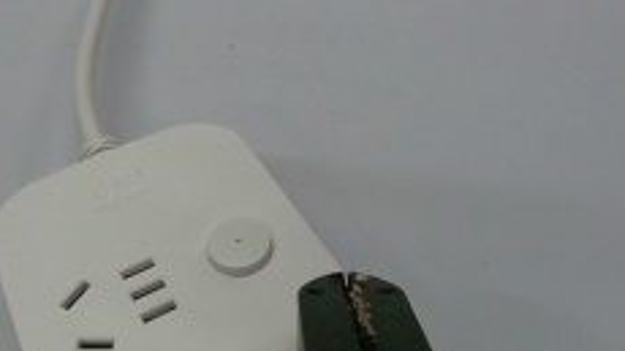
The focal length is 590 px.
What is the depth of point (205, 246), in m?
0.125
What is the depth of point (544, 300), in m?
0.154
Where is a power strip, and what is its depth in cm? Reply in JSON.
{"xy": [158, 254], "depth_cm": 12.7}
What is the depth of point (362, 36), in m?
0.219
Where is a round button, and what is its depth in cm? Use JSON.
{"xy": [240, 248], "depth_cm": 10.5}
